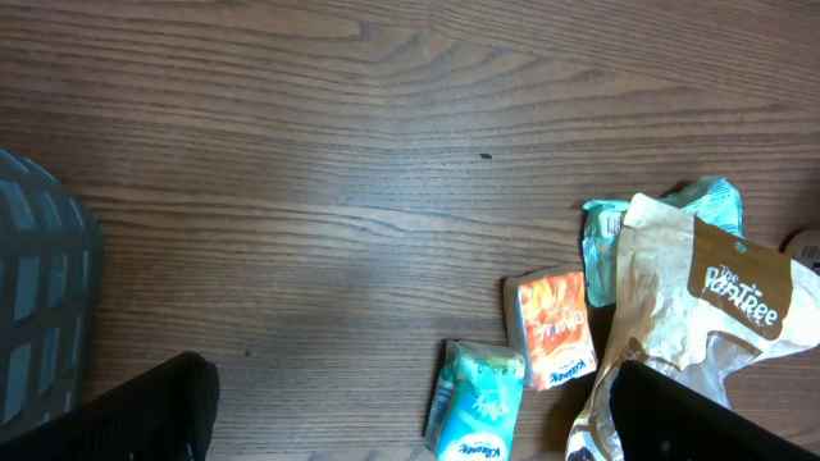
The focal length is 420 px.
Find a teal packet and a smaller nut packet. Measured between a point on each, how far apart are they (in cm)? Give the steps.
Teal packet: at (479, 388), depth ≈ 25.8 cm
Smaller nut packet: at (545, 306), depth ≈ 27.7 cm
Gap in the image plane ≈ 6.7 cm
Depth gap = 27.7 - 25.8 = 1.9 cm
Distance = √(gap in the image plane² + depth gap²) = √(6.7² + 1.9²) = 7.0 cm
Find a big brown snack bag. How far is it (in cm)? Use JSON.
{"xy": [719, 307], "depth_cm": 25.7}
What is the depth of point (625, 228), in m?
0.29
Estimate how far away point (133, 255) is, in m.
0.24
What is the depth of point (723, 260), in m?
0.27
